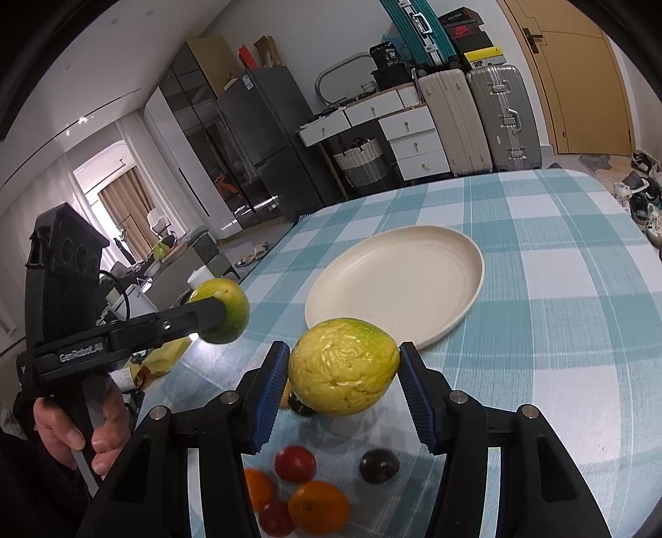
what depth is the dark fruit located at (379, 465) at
4.8 inches
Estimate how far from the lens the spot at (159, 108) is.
72.0 inches
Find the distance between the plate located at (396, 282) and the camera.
10.5 inches
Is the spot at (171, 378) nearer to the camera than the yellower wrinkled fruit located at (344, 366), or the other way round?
the yellower wrinkled fruit located at (344, 366)
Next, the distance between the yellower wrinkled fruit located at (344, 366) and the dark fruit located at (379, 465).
3.3 inches
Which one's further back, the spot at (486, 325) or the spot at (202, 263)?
the spot at (202, 263)
